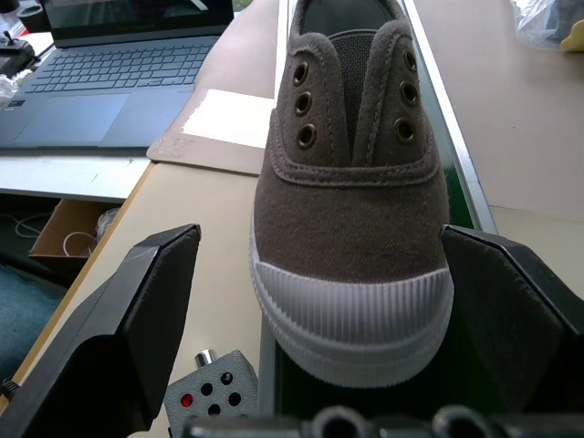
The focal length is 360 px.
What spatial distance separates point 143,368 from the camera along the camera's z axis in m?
0.07

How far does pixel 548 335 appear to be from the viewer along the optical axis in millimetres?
63

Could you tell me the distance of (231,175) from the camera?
0.27 metres

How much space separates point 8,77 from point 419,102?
2.682ft

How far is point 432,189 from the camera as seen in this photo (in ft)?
0.36

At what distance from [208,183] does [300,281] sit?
0.18 meters

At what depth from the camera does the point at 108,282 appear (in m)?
0.07

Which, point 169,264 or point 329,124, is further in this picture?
point 329,124

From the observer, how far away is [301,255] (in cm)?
10.8

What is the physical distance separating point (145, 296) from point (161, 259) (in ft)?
0.04

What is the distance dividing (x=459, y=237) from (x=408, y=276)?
0.060ft

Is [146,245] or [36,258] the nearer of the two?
[146,245]

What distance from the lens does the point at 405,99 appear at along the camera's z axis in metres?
0.11

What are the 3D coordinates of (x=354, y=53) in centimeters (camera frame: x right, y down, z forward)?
(1.9, -5.1, 10.8)

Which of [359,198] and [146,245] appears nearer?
[146,245]

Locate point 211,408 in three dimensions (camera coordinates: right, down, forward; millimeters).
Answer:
(-31, 75, 141)

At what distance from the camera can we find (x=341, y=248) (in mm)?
104

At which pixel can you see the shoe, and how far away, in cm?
(351, 210), 10.5 cm
